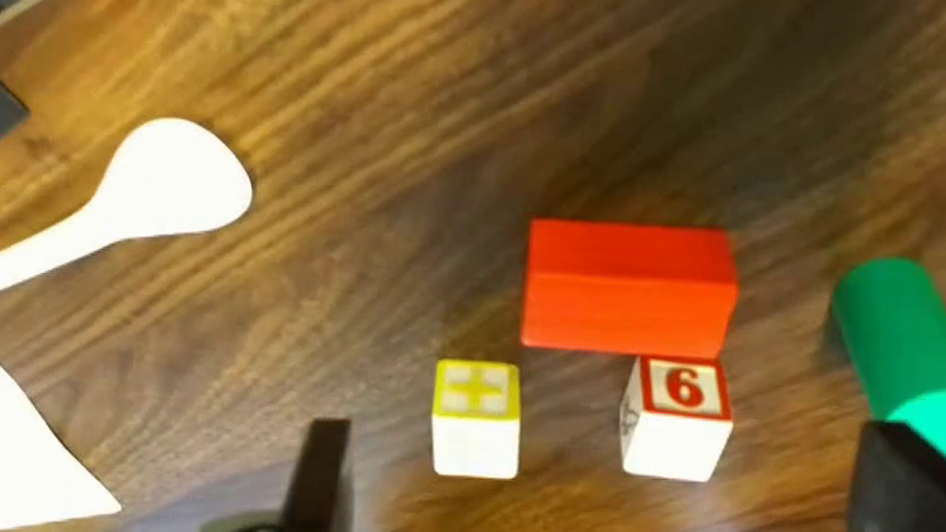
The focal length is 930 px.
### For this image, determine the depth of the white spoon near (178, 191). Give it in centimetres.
28.4 centimetres

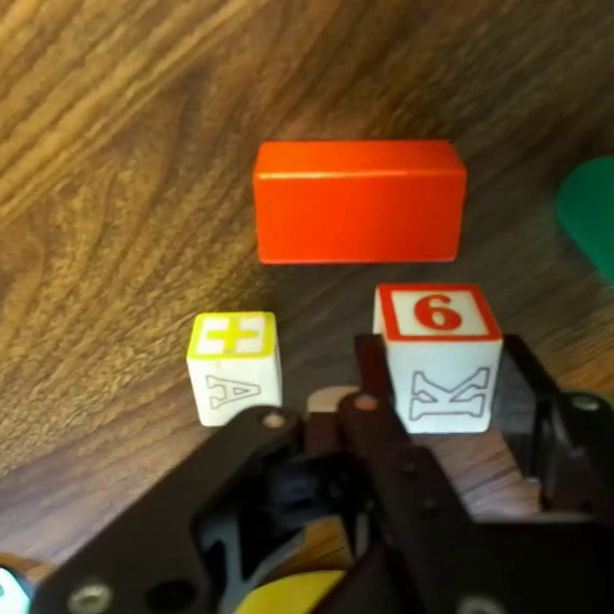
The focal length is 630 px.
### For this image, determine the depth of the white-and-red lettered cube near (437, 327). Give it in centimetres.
16.2 centimetres

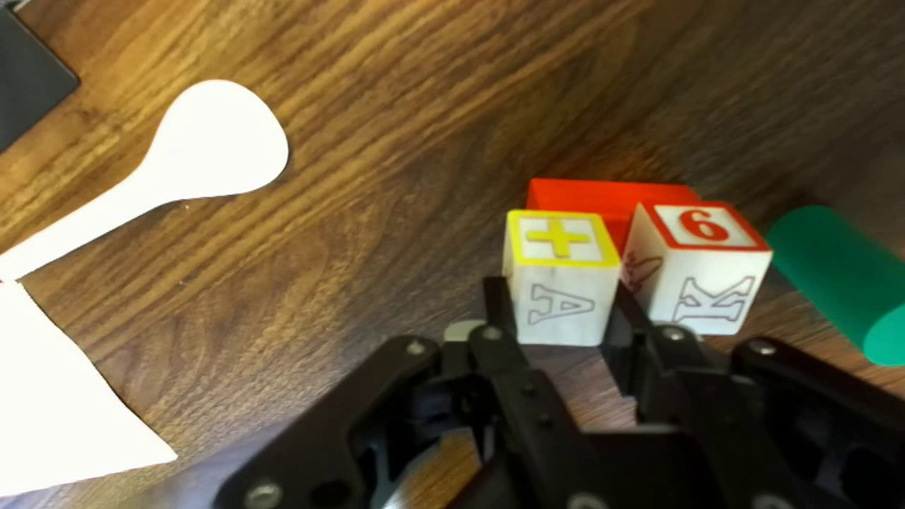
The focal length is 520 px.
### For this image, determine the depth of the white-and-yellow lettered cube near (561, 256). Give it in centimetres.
14.4 centimetres

